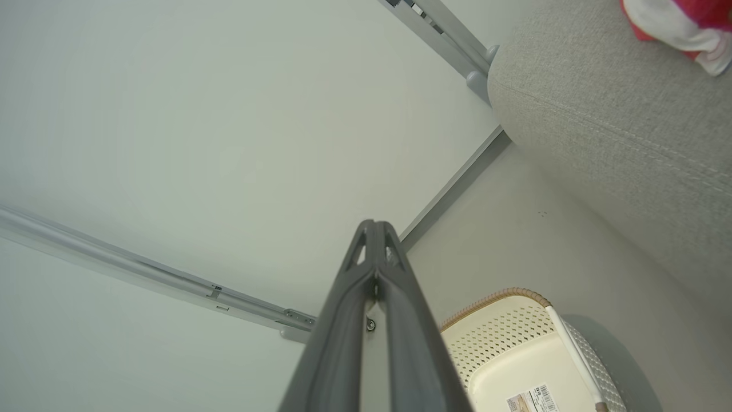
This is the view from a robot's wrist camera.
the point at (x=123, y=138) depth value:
0.626 m
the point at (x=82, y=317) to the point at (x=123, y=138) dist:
0.419 m
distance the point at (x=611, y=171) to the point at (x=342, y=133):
0.575 m
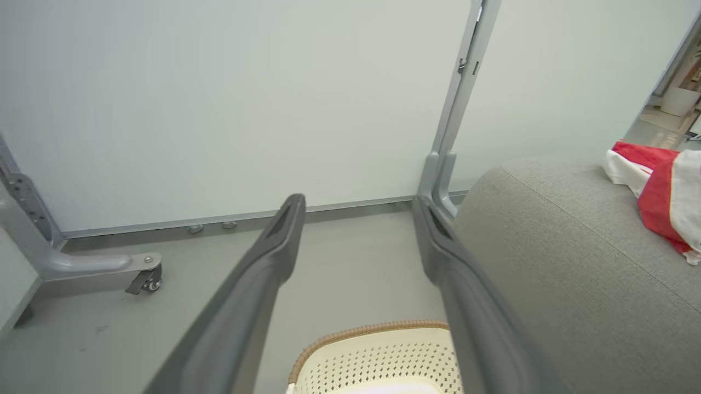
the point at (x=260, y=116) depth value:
0.585 m
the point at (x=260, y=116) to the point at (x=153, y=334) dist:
0.482 m
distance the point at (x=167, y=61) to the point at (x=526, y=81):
0.897 m
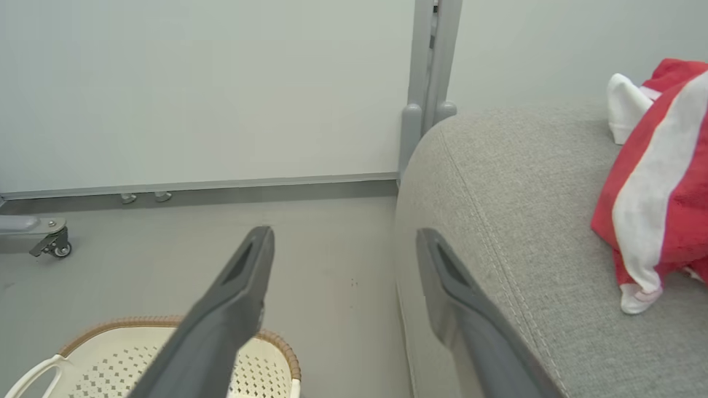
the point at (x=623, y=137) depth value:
0.325 m
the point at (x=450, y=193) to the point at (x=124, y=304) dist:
0.602 m
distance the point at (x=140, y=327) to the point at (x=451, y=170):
0.407 m
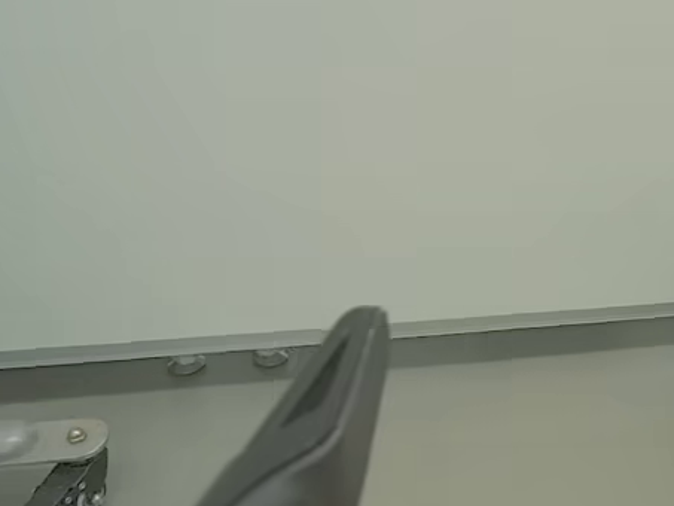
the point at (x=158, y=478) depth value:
0.712 m
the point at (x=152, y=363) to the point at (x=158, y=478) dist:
0.172 m
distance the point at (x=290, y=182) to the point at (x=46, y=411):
0.352 m
